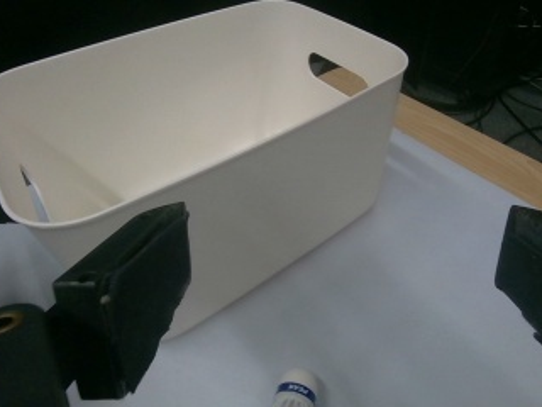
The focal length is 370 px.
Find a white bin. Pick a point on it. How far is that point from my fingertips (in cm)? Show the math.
Where the fingertips would meet: at (335, 224), depth ≈ 11.2 cm
White bin: at (185, 114), depth ≈ 36.0 cm
Forward = object depth − fingertip depth = 36.0 − 11.2 = 24.8 cm
Right of the fingertips ≈ -12.7 cm
Down from the fingertips ≈ -9.3 cm
Distance = √(forward² + right² + down²) = √(24.8² + (-12.7)² + (-9.3)²) = 29.4 cm
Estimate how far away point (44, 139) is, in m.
0.286
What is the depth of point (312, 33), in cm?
33.4
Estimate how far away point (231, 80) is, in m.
0.371
